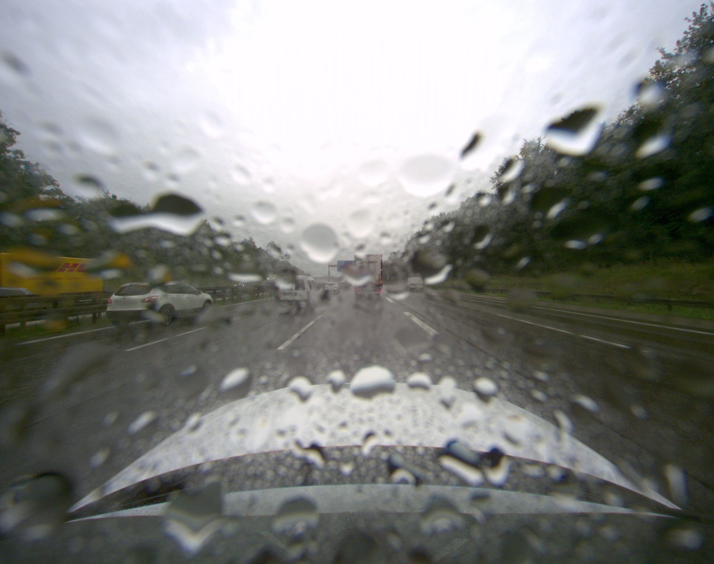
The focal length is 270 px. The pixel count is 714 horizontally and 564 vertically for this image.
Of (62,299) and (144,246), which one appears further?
(144,246)

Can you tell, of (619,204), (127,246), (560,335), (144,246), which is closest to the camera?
(560,335)

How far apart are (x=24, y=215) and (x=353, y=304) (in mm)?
57475

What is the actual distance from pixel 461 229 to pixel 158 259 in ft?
230

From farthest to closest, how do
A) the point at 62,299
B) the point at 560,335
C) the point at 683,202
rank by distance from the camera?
the point at 683,202
the point at 62,299
the point at 560,335

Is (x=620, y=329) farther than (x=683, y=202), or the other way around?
(x=683, y=202)

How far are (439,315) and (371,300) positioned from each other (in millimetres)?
13451

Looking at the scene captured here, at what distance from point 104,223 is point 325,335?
65.3 meters

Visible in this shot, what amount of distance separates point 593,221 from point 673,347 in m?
24.9

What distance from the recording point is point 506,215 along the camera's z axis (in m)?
45.7

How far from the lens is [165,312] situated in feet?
32.8

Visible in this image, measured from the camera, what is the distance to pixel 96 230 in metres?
52.4

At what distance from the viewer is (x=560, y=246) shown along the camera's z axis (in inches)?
1139

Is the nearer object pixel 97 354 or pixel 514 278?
pixel 97 354

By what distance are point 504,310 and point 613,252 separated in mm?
25698

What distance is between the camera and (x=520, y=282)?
28218 millimetres

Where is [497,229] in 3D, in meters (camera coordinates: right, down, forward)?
(23.69, -8.74, 45.40)

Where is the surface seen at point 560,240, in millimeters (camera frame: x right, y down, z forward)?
(20574, -4161, 27193)

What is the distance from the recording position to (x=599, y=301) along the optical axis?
17.0 meters

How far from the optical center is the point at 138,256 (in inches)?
2235

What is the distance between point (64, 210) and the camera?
78.2 meters

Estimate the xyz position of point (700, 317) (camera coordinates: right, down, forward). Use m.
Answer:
(14.25, 1.44, 11.10)

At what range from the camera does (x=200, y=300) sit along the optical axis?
12.1 m
